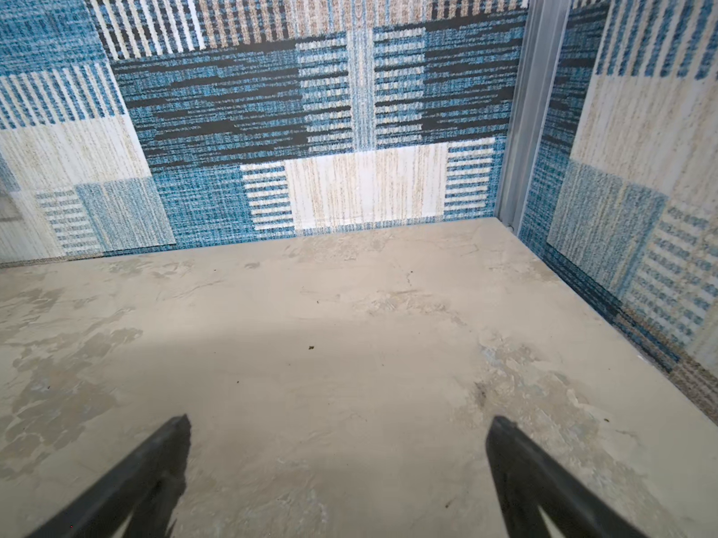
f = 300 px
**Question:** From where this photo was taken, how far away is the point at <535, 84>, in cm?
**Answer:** I'd estimate 41.3cm.

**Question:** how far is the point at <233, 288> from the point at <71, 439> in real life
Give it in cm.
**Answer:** My estimate is 19.5cm.

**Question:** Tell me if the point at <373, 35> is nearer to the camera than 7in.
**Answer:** no

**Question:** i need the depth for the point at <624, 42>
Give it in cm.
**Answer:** That's 30.8cm.

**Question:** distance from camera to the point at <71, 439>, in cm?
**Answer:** It's 22.4cm away.

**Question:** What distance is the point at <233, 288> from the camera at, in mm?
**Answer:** Looks like 375mm.

